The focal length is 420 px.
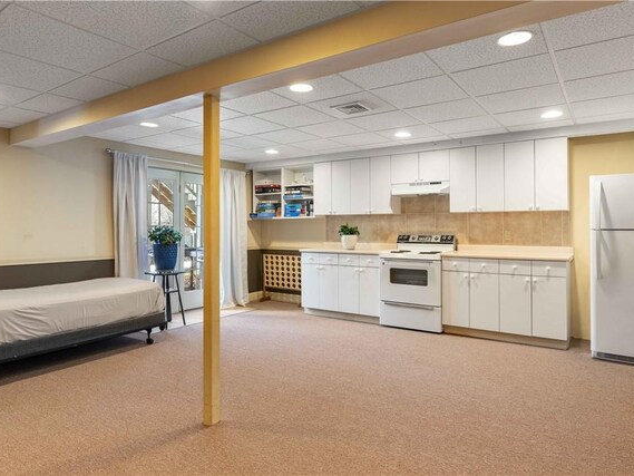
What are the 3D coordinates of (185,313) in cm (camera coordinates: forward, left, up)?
(616, 192, -111)

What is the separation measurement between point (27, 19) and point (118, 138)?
10.3ft

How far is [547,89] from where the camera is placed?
129 inches

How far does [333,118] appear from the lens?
4142 millimetres

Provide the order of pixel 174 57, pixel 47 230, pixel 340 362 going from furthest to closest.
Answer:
pixel 47 230 → pixel 340 362 → pixel 174 57

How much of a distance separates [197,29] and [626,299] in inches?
161

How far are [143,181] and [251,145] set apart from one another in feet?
4.83

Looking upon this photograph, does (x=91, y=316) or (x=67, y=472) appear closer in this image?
(x=67, y=472)

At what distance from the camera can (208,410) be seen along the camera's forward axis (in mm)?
2712

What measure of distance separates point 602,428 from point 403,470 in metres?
1.40

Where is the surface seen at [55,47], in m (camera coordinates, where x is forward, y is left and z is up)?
(2.57, 1.58, 1.15)

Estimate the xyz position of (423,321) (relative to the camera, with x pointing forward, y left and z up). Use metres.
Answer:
(4.98, -1.28, -1.00)

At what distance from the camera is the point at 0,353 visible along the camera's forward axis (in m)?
3.46

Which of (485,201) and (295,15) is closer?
(295,15)

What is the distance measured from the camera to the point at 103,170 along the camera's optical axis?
527 cm

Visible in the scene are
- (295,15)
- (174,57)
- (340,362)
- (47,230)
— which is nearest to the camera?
(295,15)

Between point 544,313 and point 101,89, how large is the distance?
4583 mm

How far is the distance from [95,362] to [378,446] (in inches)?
115

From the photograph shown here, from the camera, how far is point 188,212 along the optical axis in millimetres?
6345

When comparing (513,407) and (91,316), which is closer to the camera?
(513,407)

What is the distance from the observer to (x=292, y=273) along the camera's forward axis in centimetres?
699

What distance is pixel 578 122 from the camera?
4.29 meters

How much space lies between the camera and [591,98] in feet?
11.4
